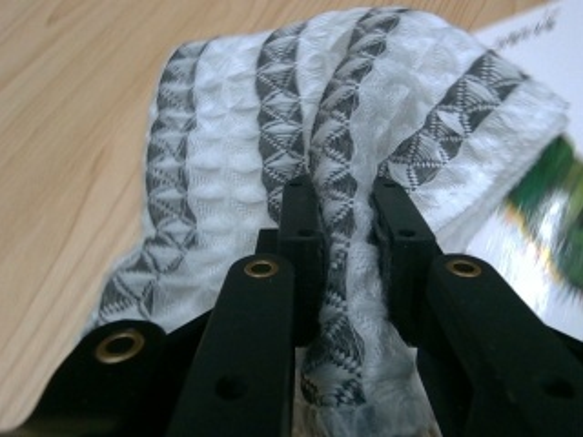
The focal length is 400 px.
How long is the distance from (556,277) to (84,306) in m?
0.14

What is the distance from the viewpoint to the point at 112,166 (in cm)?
14.3

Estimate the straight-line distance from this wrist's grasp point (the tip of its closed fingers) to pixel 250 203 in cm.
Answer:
2.9

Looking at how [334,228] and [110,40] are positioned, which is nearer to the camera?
[334,228]

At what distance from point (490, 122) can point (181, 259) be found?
3.66 inches

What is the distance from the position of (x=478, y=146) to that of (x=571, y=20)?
8.3cm

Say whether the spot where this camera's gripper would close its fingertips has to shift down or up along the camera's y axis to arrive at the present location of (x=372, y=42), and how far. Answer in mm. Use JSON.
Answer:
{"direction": "up", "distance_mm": 54}

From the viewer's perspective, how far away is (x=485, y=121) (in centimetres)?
10.8

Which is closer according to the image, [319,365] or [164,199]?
[319,365]

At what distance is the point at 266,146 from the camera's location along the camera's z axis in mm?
124

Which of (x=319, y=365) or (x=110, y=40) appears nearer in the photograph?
(x=319, y=365)

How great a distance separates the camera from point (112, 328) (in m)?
0.07

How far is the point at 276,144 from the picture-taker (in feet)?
0.40

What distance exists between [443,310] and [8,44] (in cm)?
19.8

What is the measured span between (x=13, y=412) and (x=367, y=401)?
0.10 metres

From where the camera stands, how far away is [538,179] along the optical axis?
0.366 ft

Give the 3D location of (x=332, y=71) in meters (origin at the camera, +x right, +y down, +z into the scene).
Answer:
(0.013, -0.047, 0.125)

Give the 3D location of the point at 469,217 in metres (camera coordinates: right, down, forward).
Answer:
(0.048, 0.000, 0.103)

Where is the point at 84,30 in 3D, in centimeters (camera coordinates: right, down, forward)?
(-8.7, -8.0, 17.1)

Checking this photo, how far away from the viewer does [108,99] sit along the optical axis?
6.13 inches

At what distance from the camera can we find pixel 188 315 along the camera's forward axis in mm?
100

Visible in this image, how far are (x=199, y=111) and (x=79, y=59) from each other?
7.0 centimetres

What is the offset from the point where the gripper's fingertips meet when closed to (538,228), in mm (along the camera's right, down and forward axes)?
(59, 1, 4)

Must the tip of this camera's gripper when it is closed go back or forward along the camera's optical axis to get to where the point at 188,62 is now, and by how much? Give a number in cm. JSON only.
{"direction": "forward", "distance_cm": 3.2}

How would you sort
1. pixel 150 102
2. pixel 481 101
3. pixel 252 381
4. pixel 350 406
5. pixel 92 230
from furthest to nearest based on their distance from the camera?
1. pixel 150 102
2. pixel 92 230
3. pixel 481 101
4. pixel 350 406
5. pixel 252 381

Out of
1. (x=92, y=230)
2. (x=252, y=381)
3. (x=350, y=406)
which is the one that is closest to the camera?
(x=252, y=381)

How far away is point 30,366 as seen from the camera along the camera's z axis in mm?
117
